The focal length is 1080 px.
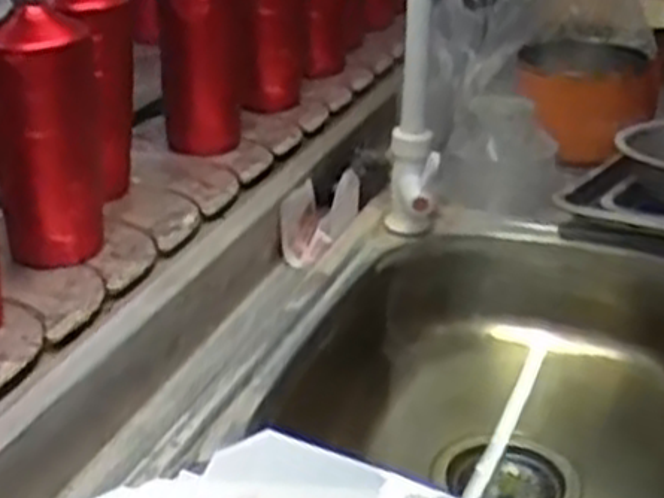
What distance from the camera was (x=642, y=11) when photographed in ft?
4.466

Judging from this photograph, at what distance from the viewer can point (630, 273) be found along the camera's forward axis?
3.127ft

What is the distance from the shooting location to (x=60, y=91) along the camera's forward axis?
80.6 centimetres

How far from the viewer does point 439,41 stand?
1.138 metres

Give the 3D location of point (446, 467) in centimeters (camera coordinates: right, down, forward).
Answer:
(8.4, 15.9, 79.4)

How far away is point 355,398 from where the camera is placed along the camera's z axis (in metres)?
0.991

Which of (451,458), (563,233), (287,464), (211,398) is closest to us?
(287,464)

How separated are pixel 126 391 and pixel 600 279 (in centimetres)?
44.4

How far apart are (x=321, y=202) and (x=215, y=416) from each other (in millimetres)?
396

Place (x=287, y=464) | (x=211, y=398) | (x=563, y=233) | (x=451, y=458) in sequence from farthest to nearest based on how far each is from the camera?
(x=563, y=233)
(x=451, y=458)
(x=211, y=398)
(x=287, y=464)

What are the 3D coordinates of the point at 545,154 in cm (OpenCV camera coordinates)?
(20.3, -9.0, 102.9)

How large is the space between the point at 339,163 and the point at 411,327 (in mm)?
197

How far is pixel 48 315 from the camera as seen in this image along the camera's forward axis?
782 mm

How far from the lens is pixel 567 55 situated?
1.246 meters

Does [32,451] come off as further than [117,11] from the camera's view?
No

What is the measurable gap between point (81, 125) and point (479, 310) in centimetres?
39.3

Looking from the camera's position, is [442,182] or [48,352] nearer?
[48,352]

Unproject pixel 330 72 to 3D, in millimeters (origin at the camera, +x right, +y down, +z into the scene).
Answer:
(-2, -224, 1358)

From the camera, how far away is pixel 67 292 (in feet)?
2.637

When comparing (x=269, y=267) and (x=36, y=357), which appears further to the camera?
(x=269, y=267)

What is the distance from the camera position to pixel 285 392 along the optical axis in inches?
38.77

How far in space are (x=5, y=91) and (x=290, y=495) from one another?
39.4 cm

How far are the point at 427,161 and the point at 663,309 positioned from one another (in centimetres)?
23.3
